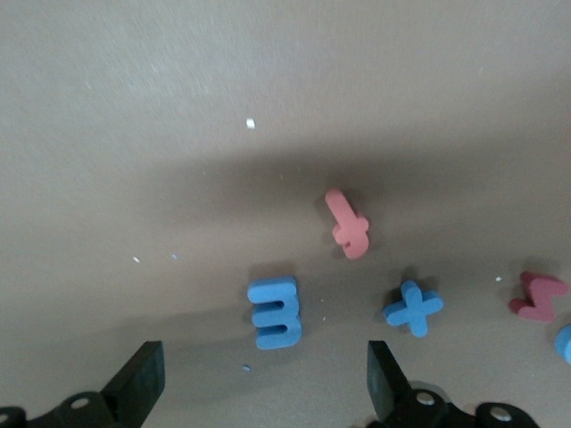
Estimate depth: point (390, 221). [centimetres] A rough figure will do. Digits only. 17
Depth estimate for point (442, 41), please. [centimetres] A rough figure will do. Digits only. 15
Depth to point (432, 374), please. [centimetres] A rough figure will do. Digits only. 20
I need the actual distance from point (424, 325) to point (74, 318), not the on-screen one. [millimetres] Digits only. 179
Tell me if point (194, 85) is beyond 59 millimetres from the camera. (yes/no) Yes.
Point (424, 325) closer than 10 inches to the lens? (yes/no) Yes.
